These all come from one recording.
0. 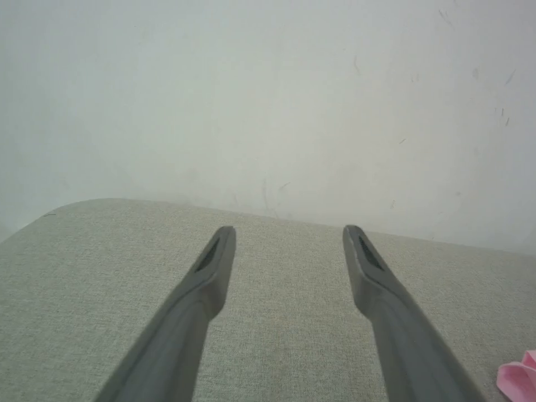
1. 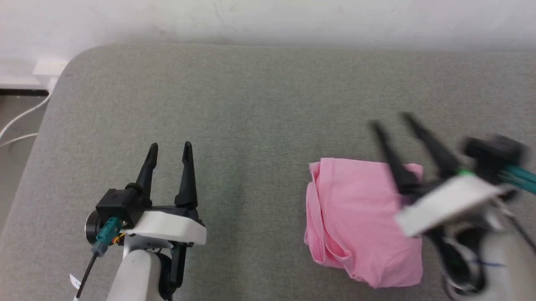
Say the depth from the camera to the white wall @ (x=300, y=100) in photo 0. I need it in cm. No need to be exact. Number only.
46
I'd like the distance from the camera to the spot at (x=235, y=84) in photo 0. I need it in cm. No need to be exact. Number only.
46
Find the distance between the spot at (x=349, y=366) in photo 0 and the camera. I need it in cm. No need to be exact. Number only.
20
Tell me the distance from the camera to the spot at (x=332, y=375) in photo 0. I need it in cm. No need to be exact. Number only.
20
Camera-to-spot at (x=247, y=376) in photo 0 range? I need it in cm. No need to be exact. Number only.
20
